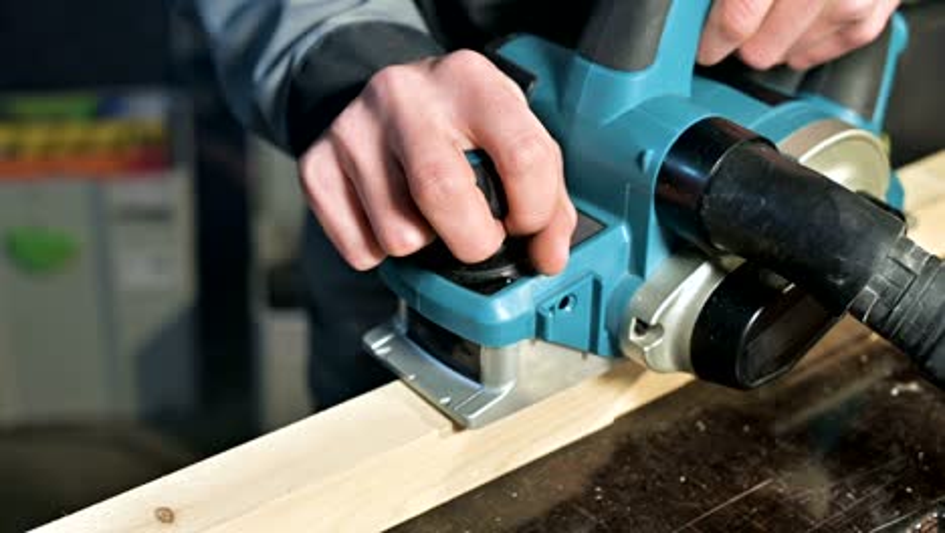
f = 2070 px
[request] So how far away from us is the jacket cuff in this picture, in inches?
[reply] 33.6
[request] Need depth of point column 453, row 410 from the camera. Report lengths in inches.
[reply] 31.0
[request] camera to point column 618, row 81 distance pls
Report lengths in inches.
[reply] 30.6
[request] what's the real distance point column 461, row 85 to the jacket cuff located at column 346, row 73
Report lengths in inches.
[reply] 4.2
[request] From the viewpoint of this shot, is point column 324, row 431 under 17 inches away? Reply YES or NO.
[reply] NO
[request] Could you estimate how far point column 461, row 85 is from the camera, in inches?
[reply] 29.8
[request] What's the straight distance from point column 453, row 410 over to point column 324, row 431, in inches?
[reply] 2.0
